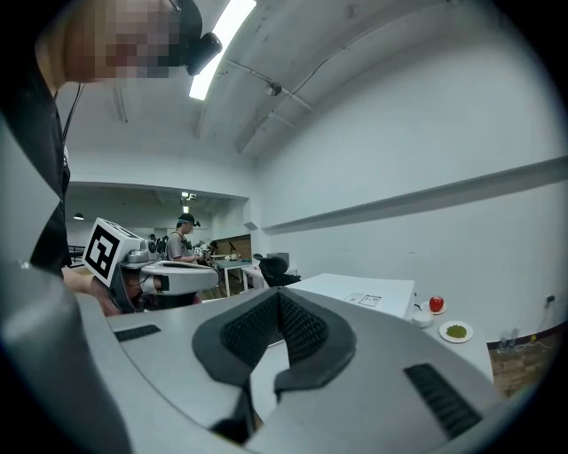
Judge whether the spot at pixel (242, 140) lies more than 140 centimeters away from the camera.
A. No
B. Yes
B
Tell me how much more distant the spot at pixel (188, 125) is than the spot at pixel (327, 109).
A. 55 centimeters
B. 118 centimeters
A
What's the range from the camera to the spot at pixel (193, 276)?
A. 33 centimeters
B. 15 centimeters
B
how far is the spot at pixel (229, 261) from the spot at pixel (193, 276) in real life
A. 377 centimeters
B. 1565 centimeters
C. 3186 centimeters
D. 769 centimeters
A
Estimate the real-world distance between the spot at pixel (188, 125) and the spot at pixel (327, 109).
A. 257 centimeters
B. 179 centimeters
A
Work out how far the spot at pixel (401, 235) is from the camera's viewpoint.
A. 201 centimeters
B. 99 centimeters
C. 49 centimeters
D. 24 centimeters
B
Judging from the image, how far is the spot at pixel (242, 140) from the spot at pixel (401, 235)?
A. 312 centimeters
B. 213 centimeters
A
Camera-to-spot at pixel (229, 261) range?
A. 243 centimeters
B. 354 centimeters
B
